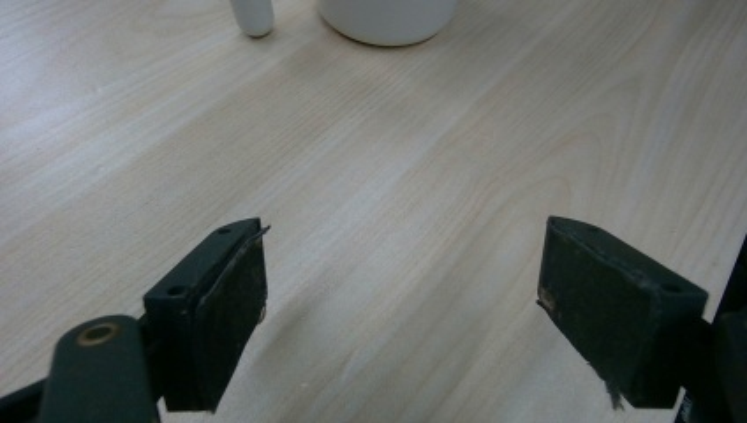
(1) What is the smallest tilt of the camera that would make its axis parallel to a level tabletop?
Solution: 60 deg.
